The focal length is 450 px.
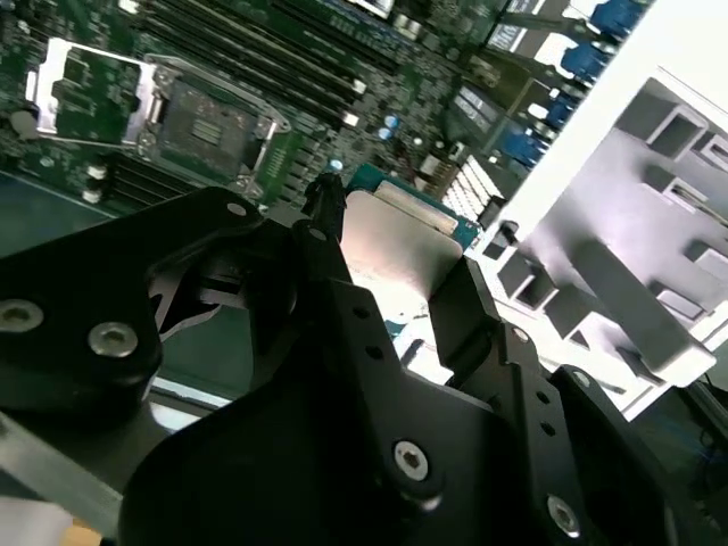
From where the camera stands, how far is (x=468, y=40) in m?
0.291

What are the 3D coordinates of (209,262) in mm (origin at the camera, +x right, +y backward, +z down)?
(-35, -102, -2)

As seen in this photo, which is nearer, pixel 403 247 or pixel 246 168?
pixel 403 247

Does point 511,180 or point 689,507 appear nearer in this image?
point 689,507

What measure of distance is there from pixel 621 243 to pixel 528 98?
240 millimetres

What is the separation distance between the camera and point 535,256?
39.2 cm

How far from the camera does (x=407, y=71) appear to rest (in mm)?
301

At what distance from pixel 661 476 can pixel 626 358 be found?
0.401 meters

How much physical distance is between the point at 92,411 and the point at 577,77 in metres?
0.213

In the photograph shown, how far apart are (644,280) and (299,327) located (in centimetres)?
41.4

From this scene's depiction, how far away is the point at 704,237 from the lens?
1.261ft

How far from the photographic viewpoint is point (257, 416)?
0.224 ft

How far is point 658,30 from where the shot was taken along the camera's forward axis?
0.157 m

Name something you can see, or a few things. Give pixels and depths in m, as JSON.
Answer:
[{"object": "socket", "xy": [211, 125], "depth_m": 0.316}, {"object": "cpu", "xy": [399, 246], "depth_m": 0.150}]

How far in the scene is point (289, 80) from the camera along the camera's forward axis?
30.2 centimetres

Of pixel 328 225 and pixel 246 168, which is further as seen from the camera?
pixel 246 168

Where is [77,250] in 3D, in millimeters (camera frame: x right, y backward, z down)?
(-48, -76, -3)

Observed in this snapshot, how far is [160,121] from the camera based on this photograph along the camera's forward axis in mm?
312
